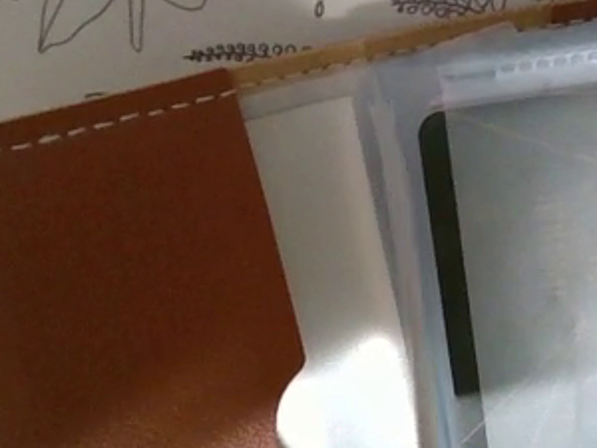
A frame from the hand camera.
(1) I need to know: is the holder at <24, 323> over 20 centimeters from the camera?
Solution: No
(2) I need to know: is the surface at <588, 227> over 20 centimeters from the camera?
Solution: No
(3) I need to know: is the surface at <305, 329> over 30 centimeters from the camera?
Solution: No
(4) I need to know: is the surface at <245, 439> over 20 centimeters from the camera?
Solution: No
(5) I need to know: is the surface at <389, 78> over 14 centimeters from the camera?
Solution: No
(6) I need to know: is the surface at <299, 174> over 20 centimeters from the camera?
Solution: No
